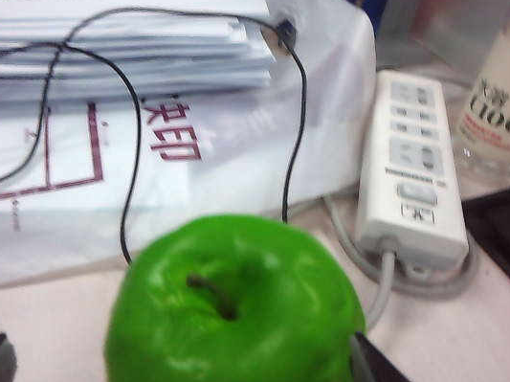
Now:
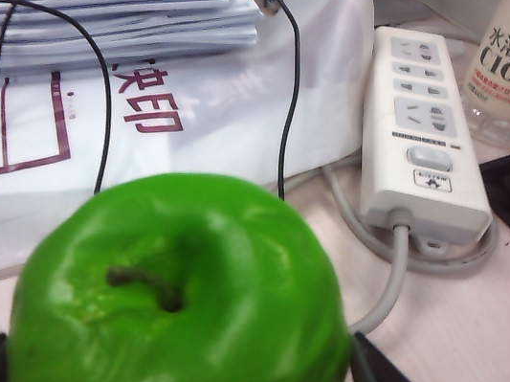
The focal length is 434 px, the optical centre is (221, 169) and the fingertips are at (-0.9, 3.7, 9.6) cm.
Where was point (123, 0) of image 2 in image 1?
[155, 45]
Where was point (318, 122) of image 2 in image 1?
[320, 157]
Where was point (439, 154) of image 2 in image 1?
[425, 190]
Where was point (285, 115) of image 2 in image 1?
[291, 149]
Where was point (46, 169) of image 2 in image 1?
[82, 189]
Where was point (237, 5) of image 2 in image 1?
[253, 51]
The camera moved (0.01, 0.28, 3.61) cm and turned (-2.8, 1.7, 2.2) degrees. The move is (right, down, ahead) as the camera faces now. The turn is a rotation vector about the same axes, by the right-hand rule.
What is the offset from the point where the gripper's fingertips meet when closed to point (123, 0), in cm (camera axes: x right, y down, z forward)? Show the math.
Match in image 1: (155, 45)
Lens distortion: small
Corrected for the turn = (155, 45) rotated by (2.8, -1.7, -2.2) degrees = (135, 24)
Shift in y = 24 − 0 = 24 px
Pixels from centre = 24 − 169 = -145 px
Depth = (focal length × move down − pixels from centre × move ahead) / shift = (434 × 0.28 − (-145) × 3.61) / 24 = (121.52 − (-523.45)) / 24 = 644.97 / 24 = 26.9 cm
Right of the camera = (x − centre x) × depth / focal length = (123 − 221) × 26.9 / 434 = -6.1 cm
Down from the camera = (y − centre y) × depth / focal length = (0 − 169) × 26.9 / 434 = -10.5 cm
Offset = (right, down, depth) − fingertips = (-6.1, -10.5, 26.9) − (-0.9, 3.7, 9.6) = (-5.2, -14.2, 17.3) cm
Between the fingers? no
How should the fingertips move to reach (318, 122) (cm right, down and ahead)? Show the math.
Match in image 1: (320, 157)
Lens distortion: small
Corrected for the turn = (320, 157) rotated by (2.8, -1.7, -2.2) degrees = (306, 132)
Shift in x = 306 − 318 = -12 px
Pixels from centre = 306 − 221 = 85 px
Depth = (focal length × move right − pixels from centre × move ahead) / shift = (434 × 0.01 − 85 × 3.61) / (-12) = (4.34 − 306.85) / (-12) = -302.51 / (-12) = 25.2 cm
Right of the camera = (x − centre x) × depth / focal length = (318 − 221) × 25.2 / 434 = 5.6 cm
Down from the camera = (y − centre y) × depth / focal length = (122 − 169) × 25.2 / 434 = -2.7 cm
Offset = (right, down, depth) − fingertips = (5.6, -2.7, 25.2) − (-0.9, 3.7, 9.6) = (6.5, -6.4, 15.6) cm
Between the fingers? no
